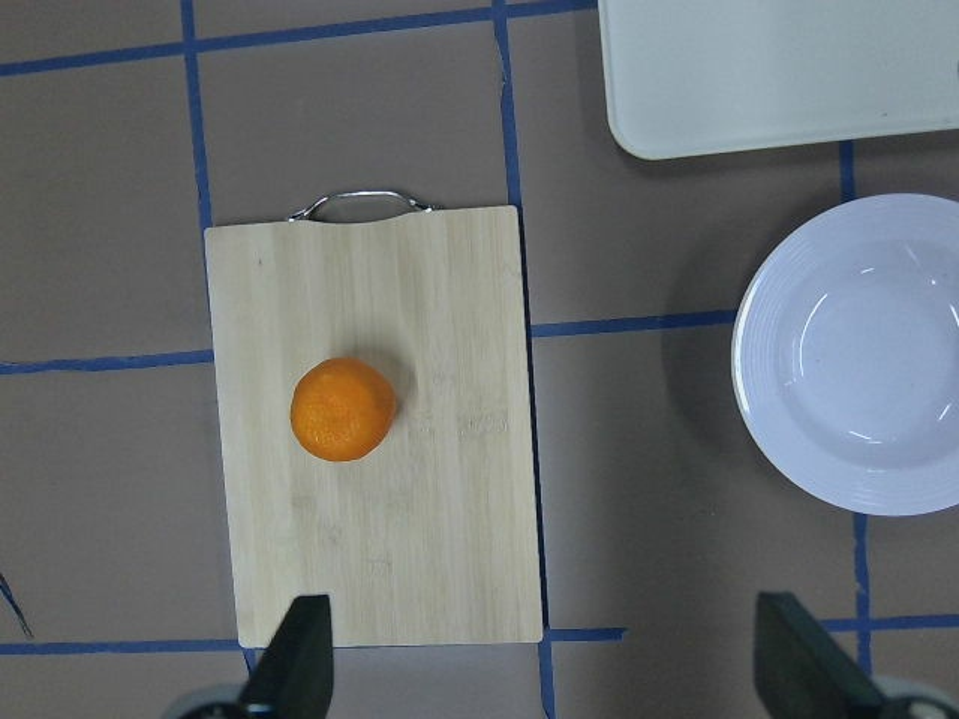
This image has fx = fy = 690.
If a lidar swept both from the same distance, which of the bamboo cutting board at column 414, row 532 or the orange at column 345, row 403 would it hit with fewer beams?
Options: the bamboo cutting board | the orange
the orange

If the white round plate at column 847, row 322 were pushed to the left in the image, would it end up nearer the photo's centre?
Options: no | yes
yes

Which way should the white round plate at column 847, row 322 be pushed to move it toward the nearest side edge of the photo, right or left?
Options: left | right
right

